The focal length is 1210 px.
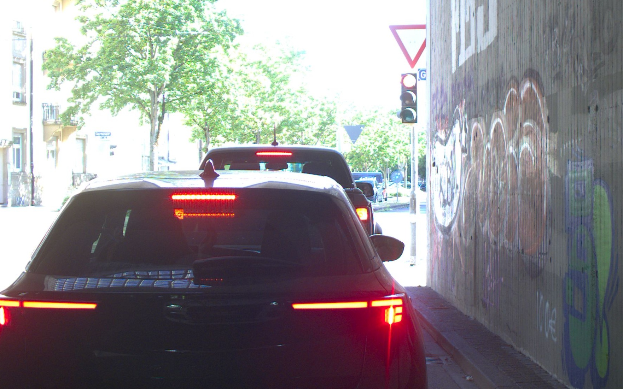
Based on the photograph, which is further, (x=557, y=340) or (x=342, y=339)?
(x=557, y=340)

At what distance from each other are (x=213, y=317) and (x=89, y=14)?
2153 inches

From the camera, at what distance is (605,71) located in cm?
723

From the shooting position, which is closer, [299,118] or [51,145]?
[51,145]

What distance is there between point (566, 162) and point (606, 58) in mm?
1252

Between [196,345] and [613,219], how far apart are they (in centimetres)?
357

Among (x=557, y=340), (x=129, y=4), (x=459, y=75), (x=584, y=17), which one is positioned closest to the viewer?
(x=584, y=17)

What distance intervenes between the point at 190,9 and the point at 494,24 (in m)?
44.2

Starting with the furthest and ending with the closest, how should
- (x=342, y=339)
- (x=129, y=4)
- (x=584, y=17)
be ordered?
(x=129, y=4)
(x=584, y=17)
(x=342, y=339)

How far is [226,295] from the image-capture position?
440cm

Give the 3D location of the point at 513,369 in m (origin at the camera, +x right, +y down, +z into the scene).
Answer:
(1.52, 1.31, 9.10)

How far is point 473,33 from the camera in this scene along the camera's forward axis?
41.7 feet

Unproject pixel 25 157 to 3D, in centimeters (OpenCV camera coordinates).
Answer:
(-1397, -183, 5930)

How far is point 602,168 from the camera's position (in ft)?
24.2

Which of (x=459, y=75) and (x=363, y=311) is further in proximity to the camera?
(x=459, y=75)

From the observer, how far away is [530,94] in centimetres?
954

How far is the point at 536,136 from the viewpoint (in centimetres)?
940

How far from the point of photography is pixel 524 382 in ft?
28.2

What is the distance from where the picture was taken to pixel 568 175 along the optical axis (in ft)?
27.3

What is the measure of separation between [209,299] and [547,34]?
17.2 ft

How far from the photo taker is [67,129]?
2443 inches

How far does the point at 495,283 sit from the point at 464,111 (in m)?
2.69

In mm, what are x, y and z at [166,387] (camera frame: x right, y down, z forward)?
(-513, 677, 4291)
